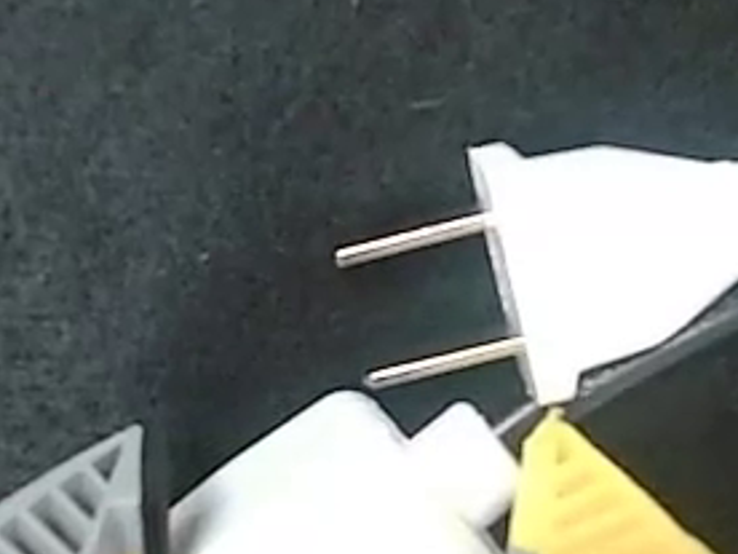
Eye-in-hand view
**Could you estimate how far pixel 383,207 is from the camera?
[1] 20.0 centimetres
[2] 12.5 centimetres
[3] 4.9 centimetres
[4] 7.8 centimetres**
2

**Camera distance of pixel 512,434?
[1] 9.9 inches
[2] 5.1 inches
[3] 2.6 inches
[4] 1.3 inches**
2

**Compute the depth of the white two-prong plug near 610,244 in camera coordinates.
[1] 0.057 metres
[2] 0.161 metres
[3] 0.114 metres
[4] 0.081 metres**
3

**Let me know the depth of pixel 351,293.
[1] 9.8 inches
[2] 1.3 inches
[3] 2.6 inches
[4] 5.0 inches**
4

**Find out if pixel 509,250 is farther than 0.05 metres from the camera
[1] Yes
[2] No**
1

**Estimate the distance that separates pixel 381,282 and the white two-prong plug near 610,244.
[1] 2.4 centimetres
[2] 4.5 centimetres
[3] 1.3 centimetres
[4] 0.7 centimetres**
1

